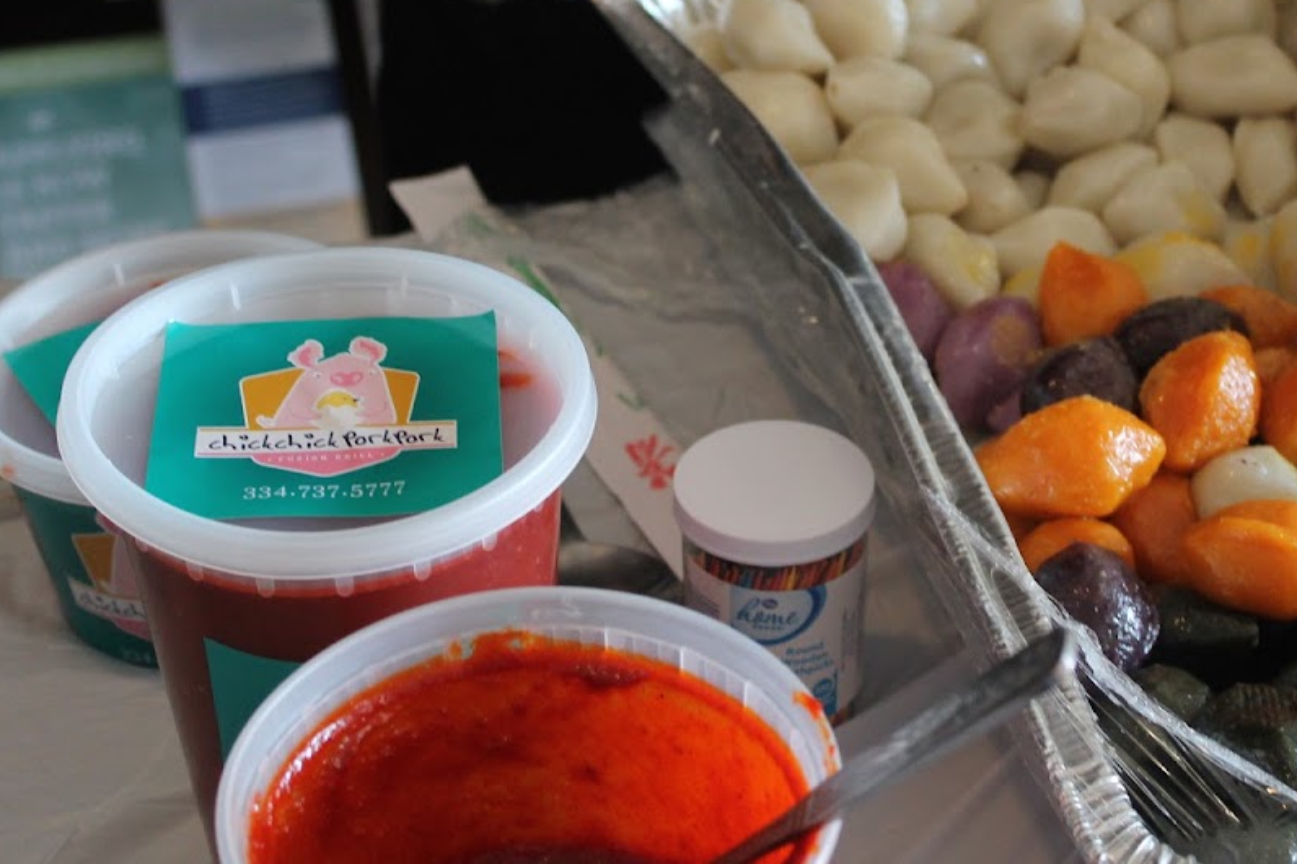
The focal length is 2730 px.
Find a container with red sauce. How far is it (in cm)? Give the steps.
Pixel: (318, 561)
Edges: (142, 592), (567, 323)
Apparent size = √((567 - 142)² + (592 - 323)²) = 503 px
Actual size ≈ 12.8 cm
Depth = focal length · actual size / apparent size = 2730 · 12.8 / 503 = 69.5 cm
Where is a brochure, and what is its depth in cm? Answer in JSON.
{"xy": [261, 96], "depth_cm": 167.4}
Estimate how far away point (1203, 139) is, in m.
0.98
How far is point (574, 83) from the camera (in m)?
1.11
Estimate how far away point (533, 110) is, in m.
1.12
